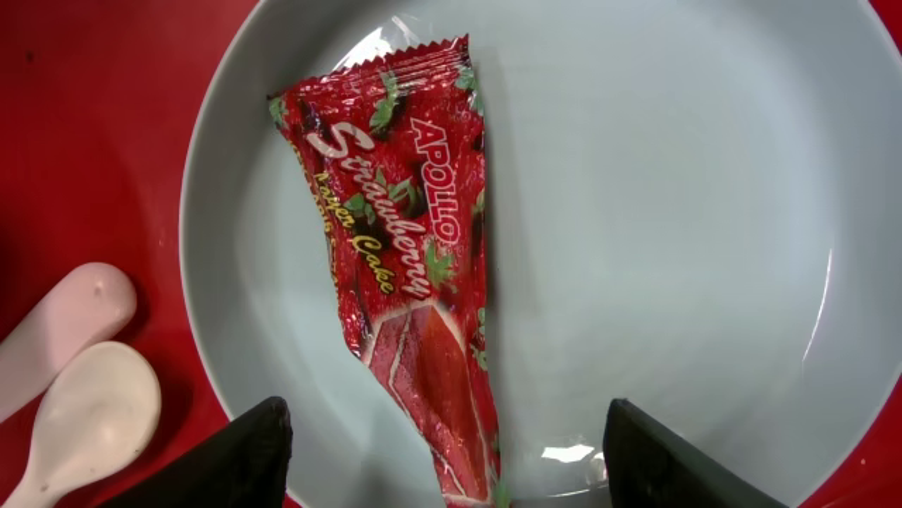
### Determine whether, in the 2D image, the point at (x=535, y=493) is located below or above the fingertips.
below

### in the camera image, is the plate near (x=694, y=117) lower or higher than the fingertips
higher

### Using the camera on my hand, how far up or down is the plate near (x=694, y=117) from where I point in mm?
53 millimeters up

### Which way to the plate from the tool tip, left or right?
right

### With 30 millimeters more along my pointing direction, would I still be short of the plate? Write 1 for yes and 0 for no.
1

